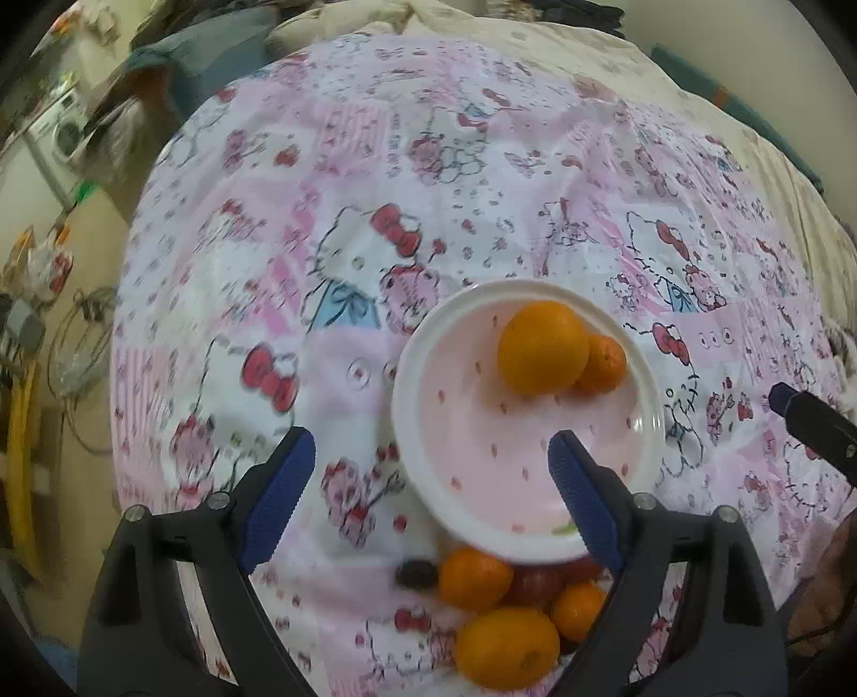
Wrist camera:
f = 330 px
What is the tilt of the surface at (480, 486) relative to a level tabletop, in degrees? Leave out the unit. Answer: 23
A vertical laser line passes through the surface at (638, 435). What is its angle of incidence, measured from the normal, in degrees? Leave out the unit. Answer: 50
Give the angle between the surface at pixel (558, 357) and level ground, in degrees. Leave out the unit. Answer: 31
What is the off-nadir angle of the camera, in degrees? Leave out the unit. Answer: 23
